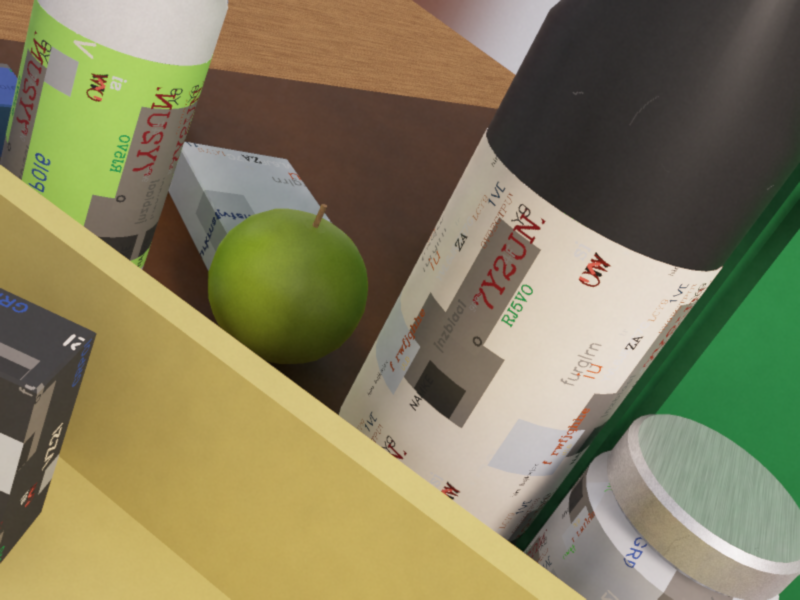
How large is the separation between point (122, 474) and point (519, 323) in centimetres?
13.2

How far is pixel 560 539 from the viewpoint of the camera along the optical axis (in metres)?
0.237

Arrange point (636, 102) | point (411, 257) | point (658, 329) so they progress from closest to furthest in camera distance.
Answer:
point (636, 102), point (658, 329), point (411, 257)

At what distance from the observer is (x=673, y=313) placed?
220 mm

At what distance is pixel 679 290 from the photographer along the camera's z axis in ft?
0.698

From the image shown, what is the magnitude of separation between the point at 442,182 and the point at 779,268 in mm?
395

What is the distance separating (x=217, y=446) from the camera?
0.233 m

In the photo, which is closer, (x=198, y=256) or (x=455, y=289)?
(x=455, y=289)

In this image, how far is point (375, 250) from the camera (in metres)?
0.485

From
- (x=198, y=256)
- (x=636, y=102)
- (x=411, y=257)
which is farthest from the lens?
(x=411, y=257)

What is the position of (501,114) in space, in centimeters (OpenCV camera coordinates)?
(2.7, -5.0, 22.2)

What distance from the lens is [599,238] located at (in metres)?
0.202

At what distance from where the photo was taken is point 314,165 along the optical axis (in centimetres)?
54.8

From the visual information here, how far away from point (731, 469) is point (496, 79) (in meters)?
5.060

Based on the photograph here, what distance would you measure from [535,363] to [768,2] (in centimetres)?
10.2

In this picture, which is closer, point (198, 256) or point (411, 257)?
point (198, 256)

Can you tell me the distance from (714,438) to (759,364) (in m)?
0.035

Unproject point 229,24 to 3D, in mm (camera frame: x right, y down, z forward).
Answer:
(-765, -1236, 3700)

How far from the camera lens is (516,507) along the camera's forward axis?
25.2 centimetres

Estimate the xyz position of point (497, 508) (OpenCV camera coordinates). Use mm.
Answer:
(29, 63, 249)

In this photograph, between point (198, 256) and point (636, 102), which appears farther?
point (198, 256)

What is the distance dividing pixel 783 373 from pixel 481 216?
0.123m

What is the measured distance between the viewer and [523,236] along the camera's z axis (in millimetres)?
210
